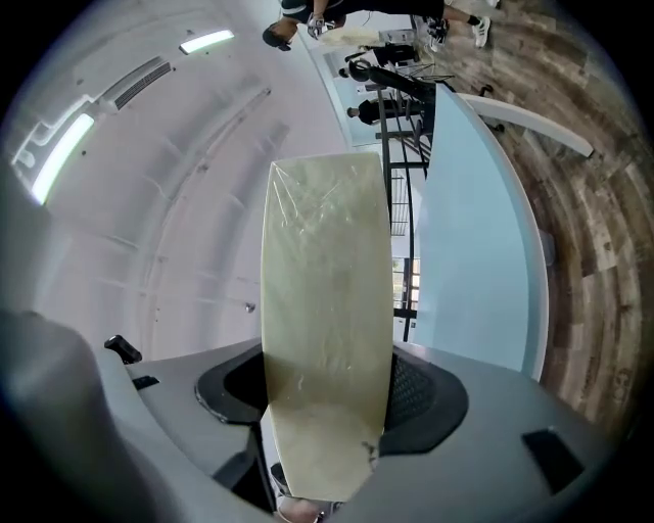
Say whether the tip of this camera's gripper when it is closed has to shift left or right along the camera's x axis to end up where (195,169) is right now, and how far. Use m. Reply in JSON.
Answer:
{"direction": "left", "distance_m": 1.956}

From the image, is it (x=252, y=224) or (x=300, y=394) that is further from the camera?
(x=252, y=224)

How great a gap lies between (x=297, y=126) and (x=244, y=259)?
404.5cm

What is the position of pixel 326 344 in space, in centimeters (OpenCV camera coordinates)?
(-0.1, 5.2, 9.1)

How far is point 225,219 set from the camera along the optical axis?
8.251 ft

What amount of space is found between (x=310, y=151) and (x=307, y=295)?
18.681ft

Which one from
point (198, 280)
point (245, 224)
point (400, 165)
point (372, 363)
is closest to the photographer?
point (372, 363)

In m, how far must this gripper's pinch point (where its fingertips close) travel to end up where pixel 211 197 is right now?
3.131

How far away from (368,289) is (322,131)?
528.7cm

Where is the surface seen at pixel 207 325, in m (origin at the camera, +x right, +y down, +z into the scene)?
(-2.101, 1.095, 2.187)

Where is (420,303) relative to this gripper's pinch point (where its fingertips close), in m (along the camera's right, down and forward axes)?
(0.552, 0.190, 0.710)

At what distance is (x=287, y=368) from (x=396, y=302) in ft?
28.288

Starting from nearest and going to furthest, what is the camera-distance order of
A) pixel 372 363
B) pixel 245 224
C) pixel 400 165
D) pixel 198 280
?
pixel 372 363 → pixel 400 165 → pixel 198 280 → pixel 245 224

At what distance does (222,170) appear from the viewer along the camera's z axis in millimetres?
2264

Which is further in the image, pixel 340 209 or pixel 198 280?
pixel 198 280

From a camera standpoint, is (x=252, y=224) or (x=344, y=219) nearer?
(x=344, y=219)

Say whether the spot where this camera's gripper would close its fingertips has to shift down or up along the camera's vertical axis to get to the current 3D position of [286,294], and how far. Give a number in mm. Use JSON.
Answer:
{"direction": "up", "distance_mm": 32}

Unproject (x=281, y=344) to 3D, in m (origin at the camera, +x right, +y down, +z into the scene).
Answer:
(-0.031, 0.055, 0.093)

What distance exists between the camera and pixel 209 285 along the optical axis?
7.472 feet

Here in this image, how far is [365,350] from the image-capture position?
8.9 centimetres

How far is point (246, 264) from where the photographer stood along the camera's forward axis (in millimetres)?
3033

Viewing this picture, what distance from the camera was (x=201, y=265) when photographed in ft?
7.033

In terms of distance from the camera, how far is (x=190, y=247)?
194.6 centimetres

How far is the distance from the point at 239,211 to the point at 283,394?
11.194 feet

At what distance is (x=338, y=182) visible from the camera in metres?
0.099

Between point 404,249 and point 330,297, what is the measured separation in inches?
355.26

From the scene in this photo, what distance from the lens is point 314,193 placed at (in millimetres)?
100
